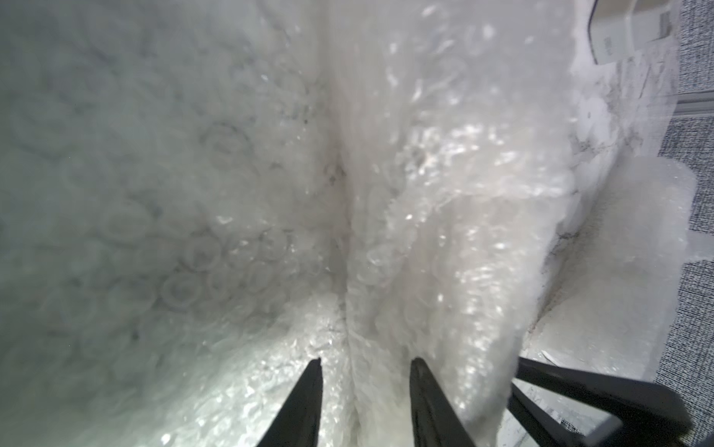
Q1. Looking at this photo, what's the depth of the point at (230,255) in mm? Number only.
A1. 86

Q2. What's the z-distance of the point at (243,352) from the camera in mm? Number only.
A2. 96

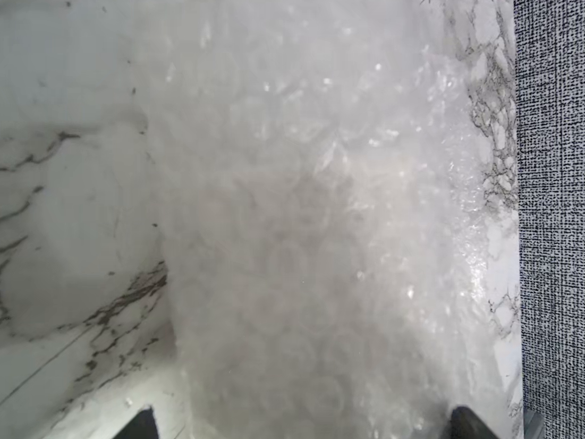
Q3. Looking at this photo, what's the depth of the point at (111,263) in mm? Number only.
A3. 102

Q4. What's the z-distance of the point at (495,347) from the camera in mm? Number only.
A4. 326

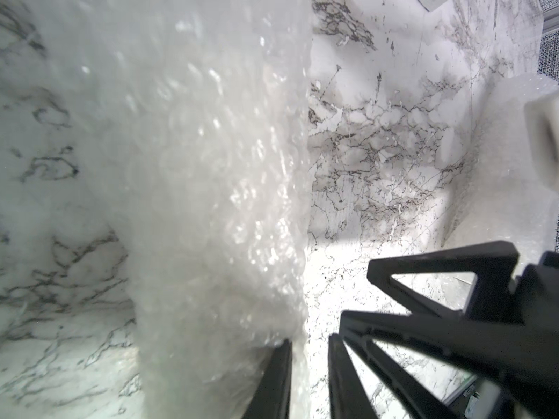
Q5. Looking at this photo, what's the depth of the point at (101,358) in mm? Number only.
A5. 109

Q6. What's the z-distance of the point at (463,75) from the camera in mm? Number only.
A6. 256

